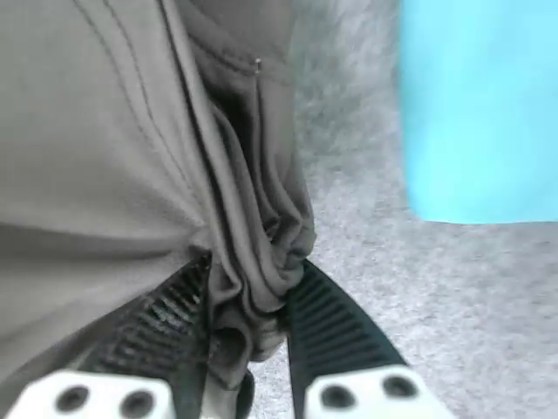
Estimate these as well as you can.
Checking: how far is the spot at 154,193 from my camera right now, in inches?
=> Approximately 5 inches
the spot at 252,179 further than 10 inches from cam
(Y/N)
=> N
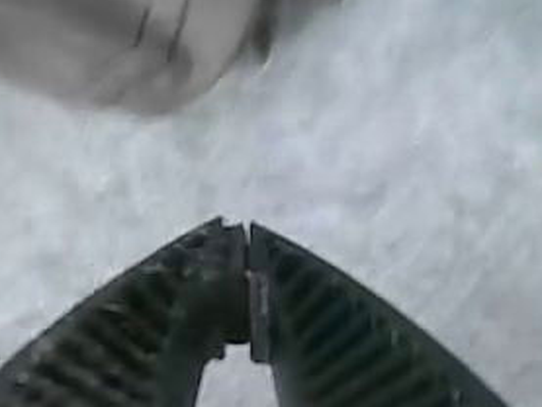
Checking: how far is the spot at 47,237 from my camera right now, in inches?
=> Approximately 8 inches
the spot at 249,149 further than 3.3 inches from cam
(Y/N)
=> Y
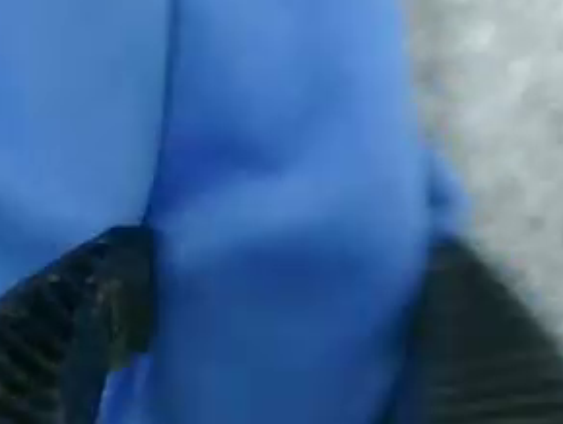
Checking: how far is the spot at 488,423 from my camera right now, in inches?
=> Approximately 4 inches
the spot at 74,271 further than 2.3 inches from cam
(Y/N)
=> Y
